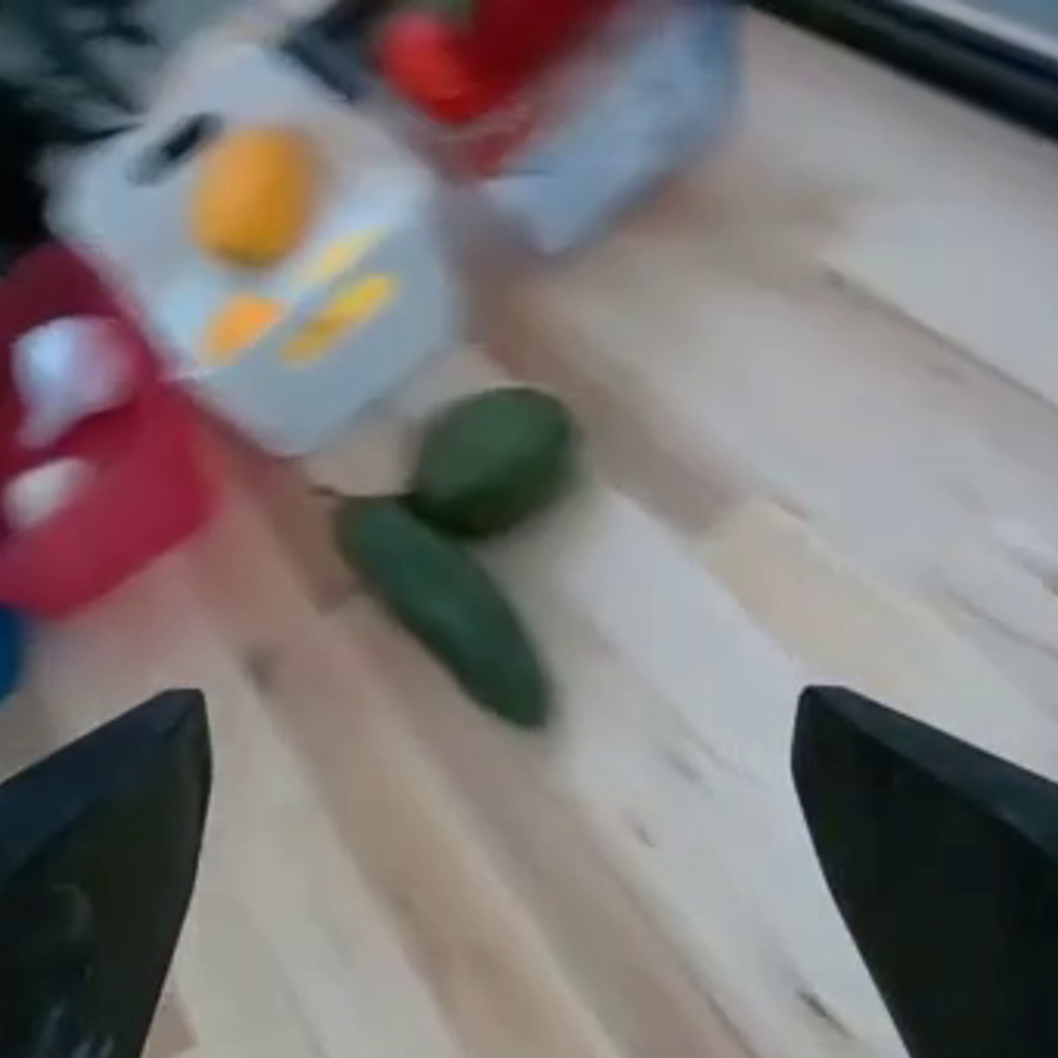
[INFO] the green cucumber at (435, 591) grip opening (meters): 0.037
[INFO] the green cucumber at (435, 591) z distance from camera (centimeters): 39.6
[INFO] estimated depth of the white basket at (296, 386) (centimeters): 45.5
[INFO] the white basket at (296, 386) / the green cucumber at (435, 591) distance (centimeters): 12.4
